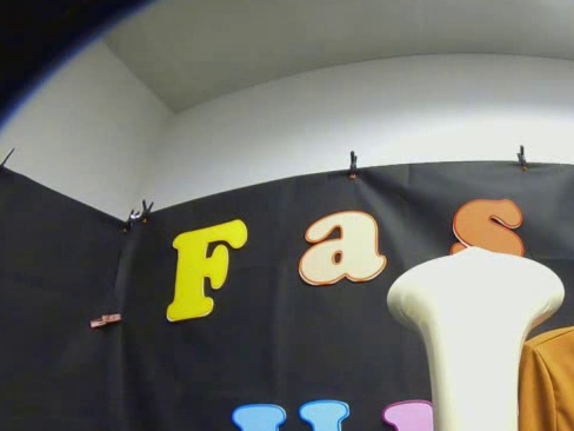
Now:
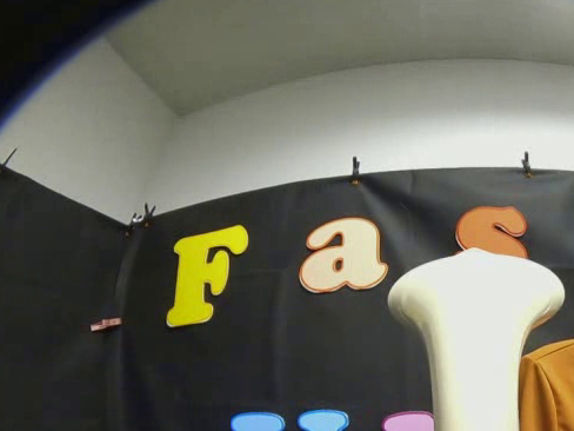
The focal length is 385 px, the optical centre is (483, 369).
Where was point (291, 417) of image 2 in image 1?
[292, 408]
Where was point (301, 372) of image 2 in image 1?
[301, 364]
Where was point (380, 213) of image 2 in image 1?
[378, 207]
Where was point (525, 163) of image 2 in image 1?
[520, 156]
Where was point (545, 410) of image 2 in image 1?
[543, 395]
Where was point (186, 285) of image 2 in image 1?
[186, 280]
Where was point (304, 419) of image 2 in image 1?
[305, 410]
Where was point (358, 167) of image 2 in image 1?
[355, 162]
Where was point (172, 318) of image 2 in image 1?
[172, 313]
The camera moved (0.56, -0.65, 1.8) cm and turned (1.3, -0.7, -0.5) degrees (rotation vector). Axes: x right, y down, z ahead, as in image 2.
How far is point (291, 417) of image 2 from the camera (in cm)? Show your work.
Match in image 1: (292, 408)
Lens distortion: too large to triangulate
Depth ≈ 85.4 cm
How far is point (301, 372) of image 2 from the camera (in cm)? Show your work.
Match in image 1: (301, 364)
Lens distortion: too large to triangulate
Depth ≈ 87.2 cm
